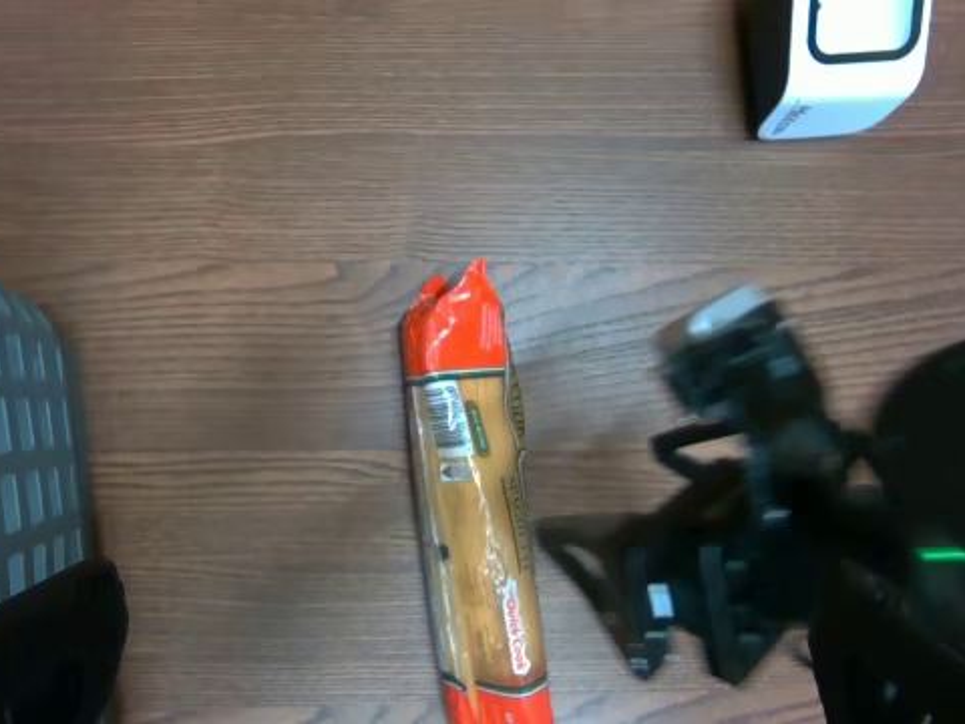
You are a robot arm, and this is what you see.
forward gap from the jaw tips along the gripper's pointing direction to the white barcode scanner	37 cm
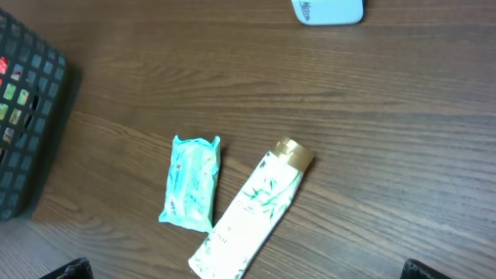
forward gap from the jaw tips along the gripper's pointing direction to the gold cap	26 cm
